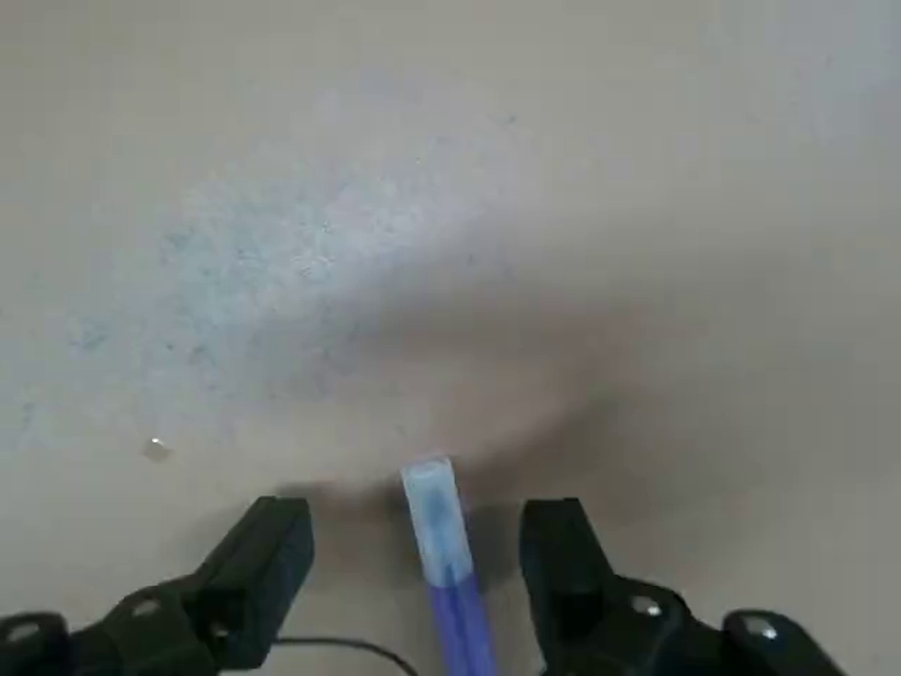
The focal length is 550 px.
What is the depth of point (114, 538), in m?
0.17
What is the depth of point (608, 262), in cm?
16.4
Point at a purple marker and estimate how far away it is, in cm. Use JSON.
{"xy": [430, 485], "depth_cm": 15.6}
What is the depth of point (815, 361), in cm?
16.8
